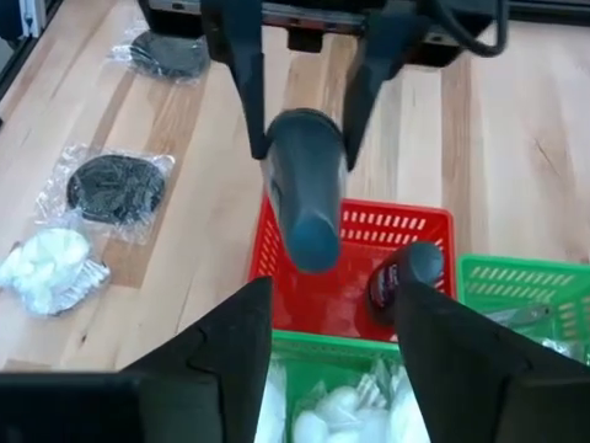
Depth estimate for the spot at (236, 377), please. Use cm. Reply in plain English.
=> Measured from the camera, the spot at (236, 377) is 7cm away.
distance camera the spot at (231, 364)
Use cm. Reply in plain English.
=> Measured from the camera, the spot at (231, 364) is 6cm away.
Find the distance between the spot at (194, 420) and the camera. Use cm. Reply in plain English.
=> The depth of the spot at (194, 420) is 5cm.
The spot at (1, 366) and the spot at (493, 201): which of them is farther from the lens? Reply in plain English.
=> Out of the spot at (1, 366) and the spot at (493, 201), the one further from the camera is the spot at (493, 201).
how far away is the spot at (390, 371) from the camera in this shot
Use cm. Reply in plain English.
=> The spot at (390, 371) appears at a camera distance of 28cm.
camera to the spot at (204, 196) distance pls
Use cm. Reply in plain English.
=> In camera coordinates, the spot at (204, 196) has a depth of 39cm.
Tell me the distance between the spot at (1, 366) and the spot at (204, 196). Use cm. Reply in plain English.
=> The estimated distance from the spot at (204, 196) to the spot at (1, 366) is 22cm.
